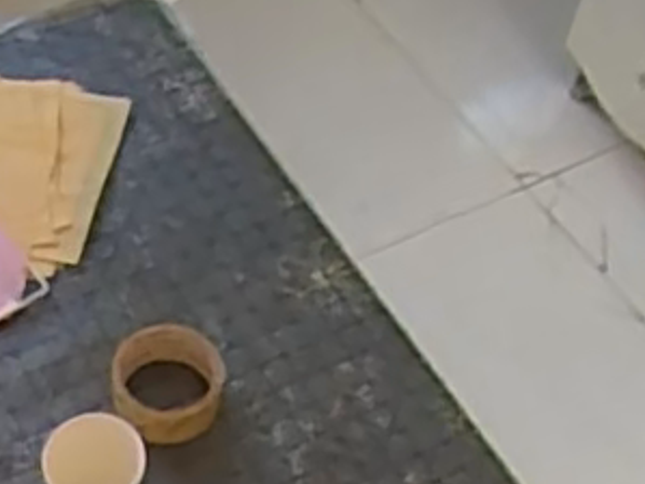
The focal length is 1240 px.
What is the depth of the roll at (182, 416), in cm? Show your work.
Edges: (168, 323), (168, 446)
Physical size ≈ 9.9 cm
Size in the image = 446 - 323 = 123 px
Distance = focal length × physical size / size in the image = 1240 × 9.9 / 123 = 99.8 cm
